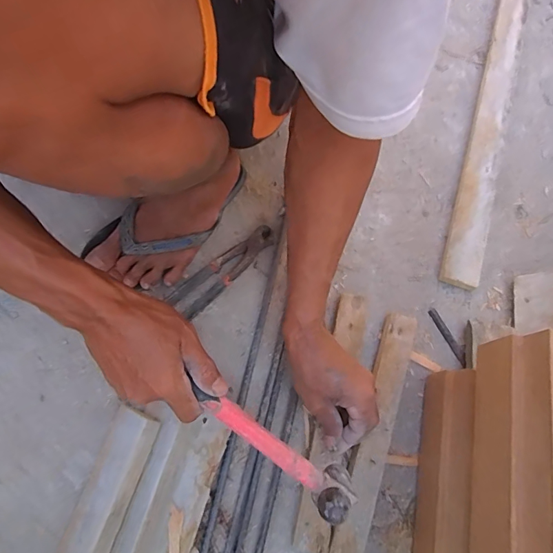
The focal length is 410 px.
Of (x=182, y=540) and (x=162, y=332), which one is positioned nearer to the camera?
(x=162, y=332)

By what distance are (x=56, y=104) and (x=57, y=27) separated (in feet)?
0.097

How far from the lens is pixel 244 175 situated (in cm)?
61.1

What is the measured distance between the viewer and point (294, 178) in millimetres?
389

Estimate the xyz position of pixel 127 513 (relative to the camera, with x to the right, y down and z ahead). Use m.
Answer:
(-0.156, 0.250, 0.448)

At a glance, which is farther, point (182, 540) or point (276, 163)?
point (276, 163)

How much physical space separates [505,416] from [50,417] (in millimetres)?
504

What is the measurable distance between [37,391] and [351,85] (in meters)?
0.513

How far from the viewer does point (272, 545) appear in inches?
18.82

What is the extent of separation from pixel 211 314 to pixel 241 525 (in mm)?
248

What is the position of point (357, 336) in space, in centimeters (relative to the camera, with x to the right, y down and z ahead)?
(10.6, 7.7, 52.8)

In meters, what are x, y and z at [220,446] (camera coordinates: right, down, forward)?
(-0.064, 0.196, 0.484)

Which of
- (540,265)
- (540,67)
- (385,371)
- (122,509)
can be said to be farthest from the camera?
(540,67)

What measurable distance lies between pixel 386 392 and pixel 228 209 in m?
0.331

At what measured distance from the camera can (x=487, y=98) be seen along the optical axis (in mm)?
622

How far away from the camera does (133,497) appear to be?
0.452 meters

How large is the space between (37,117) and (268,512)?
462 mm

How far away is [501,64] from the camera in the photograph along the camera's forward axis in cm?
63.5

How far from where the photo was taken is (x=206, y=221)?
562mm

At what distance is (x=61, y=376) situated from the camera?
1.738 ft

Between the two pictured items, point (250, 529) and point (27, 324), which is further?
point (27, 324)

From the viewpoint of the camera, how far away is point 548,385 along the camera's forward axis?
298 millimetres

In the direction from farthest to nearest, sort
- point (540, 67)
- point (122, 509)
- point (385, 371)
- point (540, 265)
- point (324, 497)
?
1. point (540, 67)
2. point (540, 265)
3. point (385, 371)
4. point (122, 509)
5. point (324, 497)
